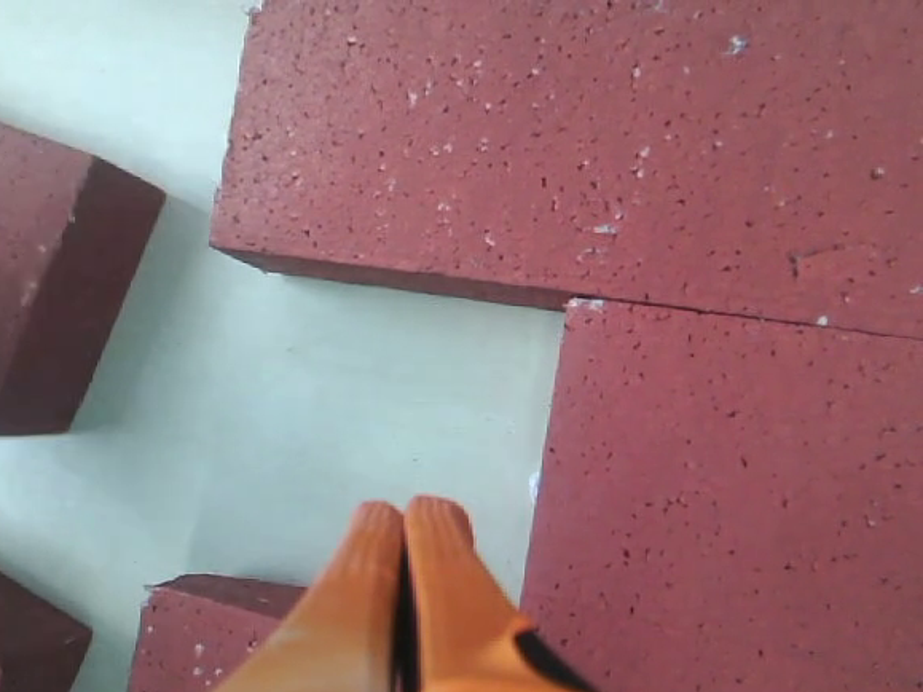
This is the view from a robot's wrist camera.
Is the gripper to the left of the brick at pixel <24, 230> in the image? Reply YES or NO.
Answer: NO.
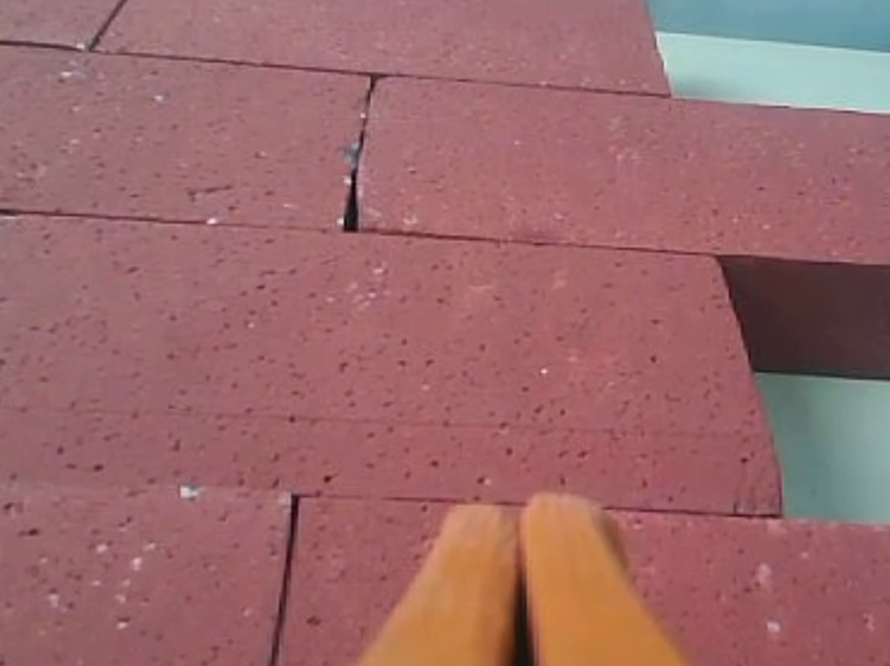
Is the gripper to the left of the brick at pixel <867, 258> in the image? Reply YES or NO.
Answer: YES.
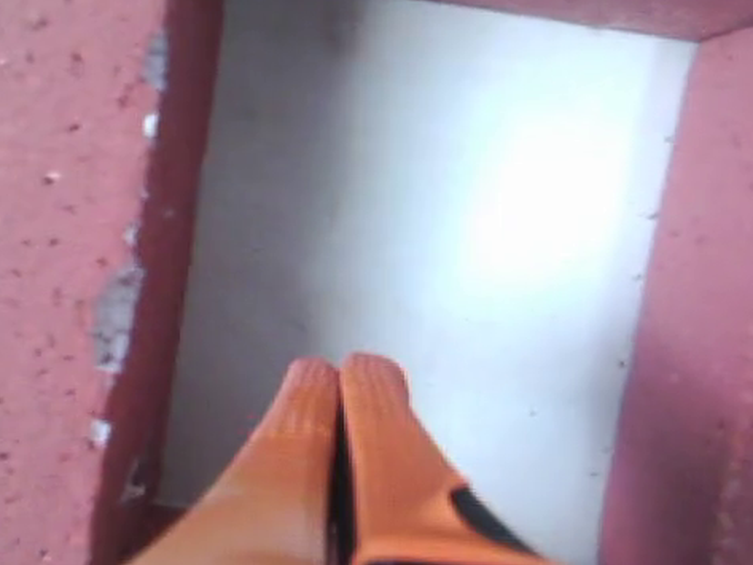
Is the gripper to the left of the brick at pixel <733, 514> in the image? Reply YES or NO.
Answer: YES.
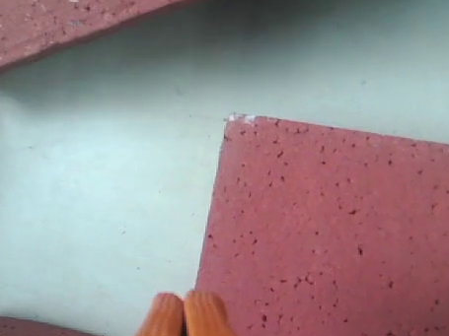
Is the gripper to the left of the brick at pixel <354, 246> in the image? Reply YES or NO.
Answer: YES.
